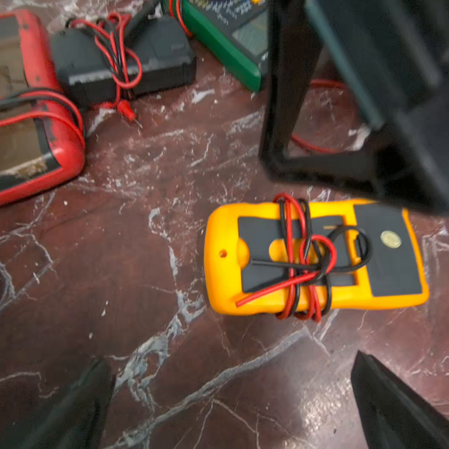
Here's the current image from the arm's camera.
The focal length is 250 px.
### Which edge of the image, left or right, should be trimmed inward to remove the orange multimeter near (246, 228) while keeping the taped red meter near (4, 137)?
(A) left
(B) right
B

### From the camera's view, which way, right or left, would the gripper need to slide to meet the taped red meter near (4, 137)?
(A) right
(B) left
B

